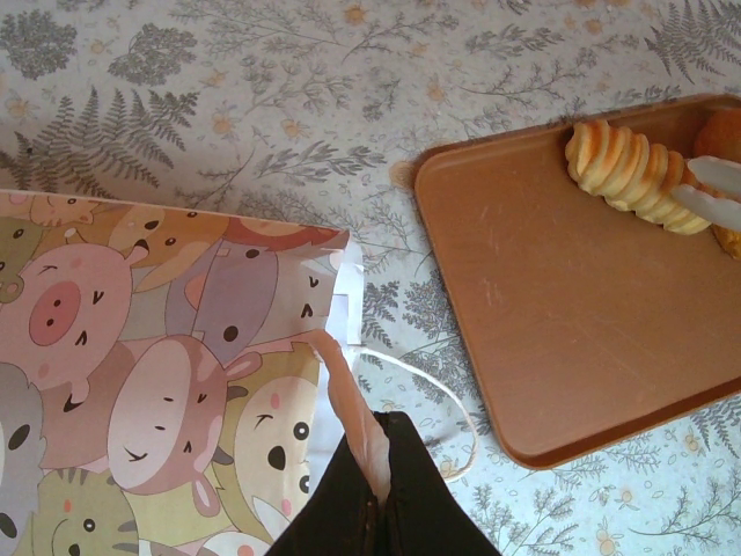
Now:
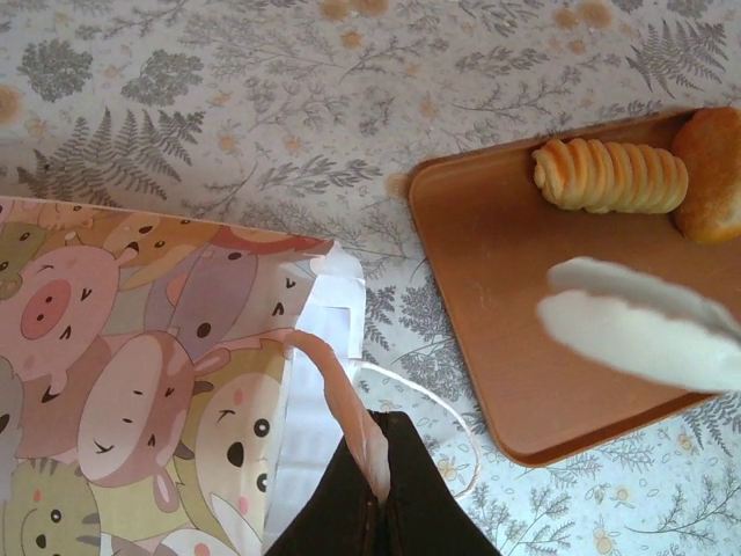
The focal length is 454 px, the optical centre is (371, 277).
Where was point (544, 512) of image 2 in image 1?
[548, 514]
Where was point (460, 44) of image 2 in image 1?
[470, 22]
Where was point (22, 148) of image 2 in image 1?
[2, 130]
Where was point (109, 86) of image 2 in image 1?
[95, 63]
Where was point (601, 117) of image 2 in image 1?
[616, 103]
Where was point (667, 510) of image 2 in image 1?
[671, 511]
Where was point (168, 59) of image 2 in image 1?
[158, 34]
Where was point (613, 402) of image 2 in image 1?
[620, 403]
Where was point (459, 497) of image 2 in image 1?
[461, 499]
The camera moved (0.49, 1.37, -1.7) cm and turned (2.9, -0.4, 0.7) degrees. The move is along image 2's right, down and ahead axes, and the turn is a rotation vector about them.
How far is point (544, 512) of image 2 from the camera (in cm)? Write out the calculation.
In image 1: (548, 514)
Lens distortion: small
Without the rotation = (548, 514) rotated by (-2.9, 0.4, -0.7) degrees = (560, 542)
Shift in y = 542 - 512 = 30 px
Pixels from centre = 542 - 277 = 265 px
Depth = (focal length × move down - pixels from centre × move ahead) / shift = (454 × 1.37 - 265 × (-1.7)) / 30 = (621.98 - (-450.5)) / 30 = 1072.48 / 30 = 35.7 cm
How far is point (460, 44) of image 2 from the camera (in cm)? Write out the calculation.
In image 1: (470, 22)
Lens distortion: small
Without the rotation = (470, 22) rotated by (-2.9, 0.4, -0.7) degrees = (468, 50)
Shift in x = 468 - 460 = 8 px, too small to triangulate
Depth by eye ≈ 46.7 cm
